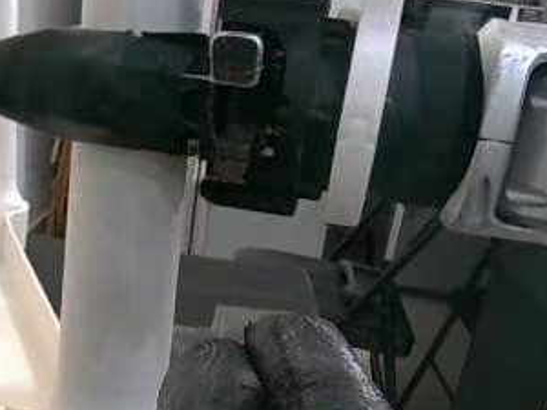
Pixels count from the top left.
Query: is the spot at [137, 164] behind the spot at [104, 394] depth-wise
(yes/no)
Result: No.
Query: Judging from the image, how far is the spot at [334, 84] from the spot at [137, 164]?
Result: Around 0.056m.
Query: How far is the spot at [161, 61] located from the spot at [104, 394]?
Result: Around 0.108m.
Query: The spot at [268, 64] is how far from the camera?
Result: Around 0.195m.
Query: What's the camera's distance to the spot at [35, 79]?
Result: Around 0.190m.
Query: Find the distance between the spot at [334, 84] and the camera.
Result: Around 0.198m.
